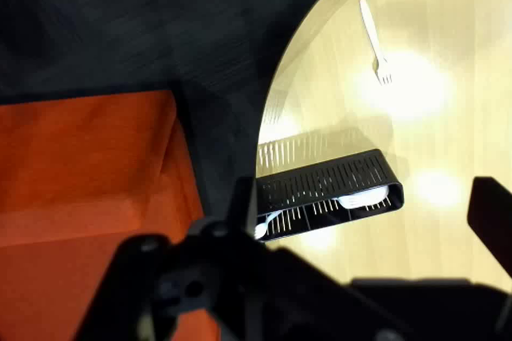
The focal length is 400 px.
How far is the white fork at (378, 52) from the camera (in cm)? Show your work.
Actual size ≈ 13.8 cm
Opposite edges: (365, 0), (386, 84)
Size in the image = sqrt((386 - 365)^2 + (84 - 0)^2) = 87 px
Depth = focal length * actual size / size in the image = 400 * 13.8 / 87 = 63.4 cm
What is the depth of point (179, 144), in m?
1.051
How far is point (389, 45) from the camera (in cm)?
62.9
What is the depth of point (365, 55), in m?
0.636
